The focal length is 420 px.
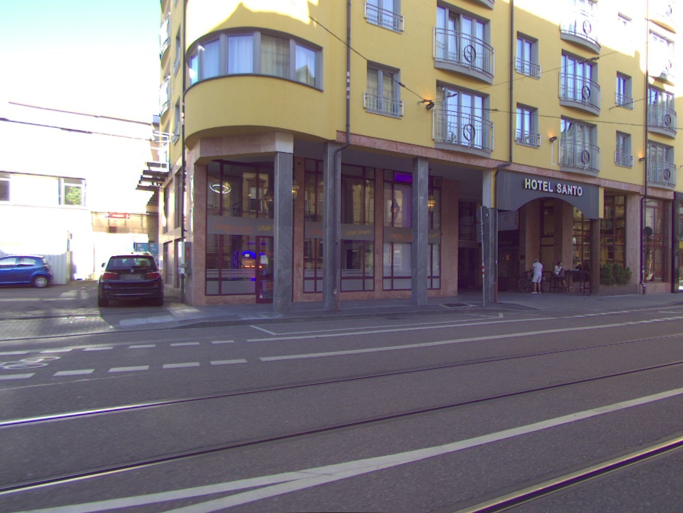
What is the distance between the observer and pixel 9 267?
1870 centimetres

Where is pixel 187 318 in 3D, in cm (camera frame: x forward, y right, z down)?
(1068, -393, 151)

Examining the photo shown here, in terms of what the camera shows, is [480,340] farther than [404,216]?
No

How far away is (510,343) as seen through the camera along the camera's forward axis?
7793mm

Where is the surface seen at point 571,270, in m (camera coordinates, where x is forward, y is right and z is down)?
(22.25, 12.13, 0.70)

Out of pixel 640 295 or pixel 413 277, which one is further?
pixel 640 295

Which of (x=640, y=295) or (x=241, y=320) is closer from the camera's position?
(x=241, y=320)

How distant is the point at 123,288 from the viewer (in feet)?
41.3

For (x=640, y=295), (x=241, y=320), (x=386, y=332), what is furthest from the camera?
(x=640, y=295)

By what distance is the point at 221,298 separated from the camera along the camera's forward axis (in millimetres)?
13953

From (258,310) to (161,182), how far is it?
1181 cm

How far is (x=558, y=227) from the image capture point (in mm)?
22190

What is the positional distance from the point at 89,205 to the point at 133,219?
107 inches

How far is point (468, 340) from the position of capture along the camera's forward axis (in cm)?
819

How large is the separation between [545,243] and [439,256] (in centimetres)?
880

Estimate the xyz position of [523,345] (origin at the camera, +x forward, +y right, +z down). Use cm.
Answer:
(771, 333, 156)

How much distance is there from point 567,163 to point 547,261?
23.6ft

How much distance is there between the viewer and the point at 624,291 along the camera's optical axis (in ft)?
66.2

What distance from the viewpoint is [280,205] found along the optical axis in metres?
12.1

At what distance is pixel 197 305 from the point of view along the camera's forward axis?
43.9 feet

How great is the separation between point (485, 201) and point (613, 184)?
8598mm

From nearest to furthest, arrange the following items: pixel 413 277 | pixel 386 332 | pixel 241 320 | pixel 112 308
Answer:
pixel 386 332
pixel 241 320
pixel 112 308
pixel 413 277

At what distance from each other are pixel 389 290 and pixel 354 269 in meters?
1.91
